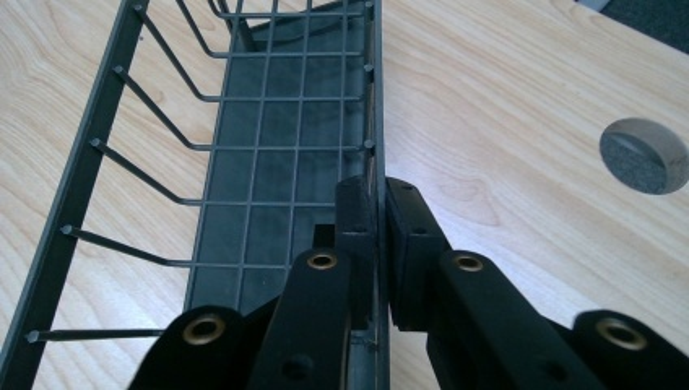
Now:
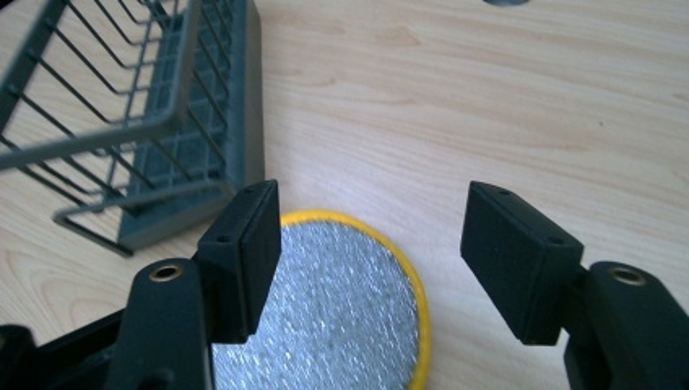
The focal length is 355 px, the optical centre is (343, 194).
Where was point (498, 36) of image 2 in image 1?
[613, 247]
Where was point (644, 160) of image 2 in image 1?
out of view
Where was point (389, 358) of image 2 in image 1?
out of view
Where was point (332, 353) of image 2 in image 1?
out of view
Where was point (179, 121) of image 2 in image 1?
moved
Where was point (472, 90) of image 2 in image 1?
hidden
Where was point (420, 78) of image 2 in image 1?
hidden
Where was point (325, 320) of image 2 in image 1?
out of view
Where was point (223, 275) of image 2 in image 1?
on the gripper
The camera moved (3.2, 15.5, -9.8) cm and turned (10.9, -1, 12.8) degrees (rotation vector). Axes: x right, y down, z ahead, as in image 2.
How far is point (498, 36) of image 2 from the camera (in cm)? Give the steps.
In image 1: (613, 247)
Lens distortion: small
With the camera's turn undone = (613, 247) rotated by (-10.9, 1, -12.8) degrees = (645, 253)
Shift in y = 253 - 36 = 217 px
Pixels from centre = 253 - 194 = 59 px
Depth = (focal length * move down - pixels from centre * move ahead) / shift = (355 * 15.5 - 59 * (-9.8)) / 217 = (5502.5 - (-578.2)) / 217 = 6080.7 / 217 = 28.0 cm
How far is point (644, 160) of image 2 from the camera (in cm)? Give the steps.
In image 1: out of view, so can't triangulate
Depth by eye ~ 20.8 cm
